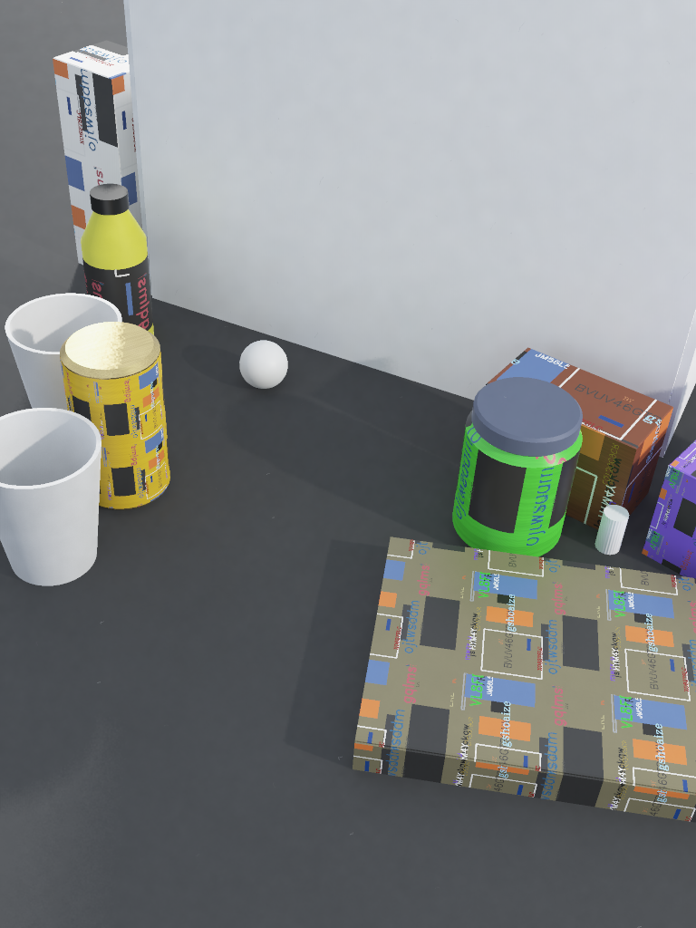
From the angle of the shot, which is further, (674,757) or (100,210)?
(100,210)

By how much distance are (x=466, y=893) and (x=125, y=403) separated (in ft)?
1.208

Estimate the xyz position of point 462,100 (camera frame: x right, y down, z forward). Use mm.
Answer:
(80, -255, 757)

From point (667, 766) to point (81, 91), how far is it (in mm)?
707

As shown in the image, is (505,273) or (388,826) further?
(505,273)

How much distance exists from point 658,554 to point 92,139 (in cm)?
58.8

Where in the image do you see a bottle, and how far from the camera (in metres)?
(117, 256), 0.870 metres

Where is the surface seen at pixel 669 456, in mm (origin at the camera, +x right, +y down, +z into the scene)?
(254, -6, 854)

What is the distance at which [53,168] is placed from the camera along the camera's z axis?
3.952 ft

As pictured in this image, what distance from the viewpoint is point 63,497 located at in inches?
26.09

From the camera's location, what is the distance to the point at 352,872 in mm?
568

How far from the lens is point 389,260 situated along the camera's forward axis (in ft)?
2.823

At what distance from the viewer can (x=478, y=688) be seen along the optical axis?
634 mm

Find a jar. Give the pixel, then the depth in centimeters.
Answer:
(517, 466), 69.4 centimeters

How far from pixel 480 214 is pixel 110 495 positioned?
1.112ft

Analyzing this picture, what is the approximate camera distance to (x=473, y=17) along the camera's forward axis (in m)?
0.721

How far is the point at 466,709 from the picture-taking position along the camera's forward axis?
622mm

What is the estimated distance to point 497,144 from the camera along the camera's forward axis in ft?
2.508

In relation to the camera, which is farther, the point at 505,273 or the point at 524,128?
the point at 505,273
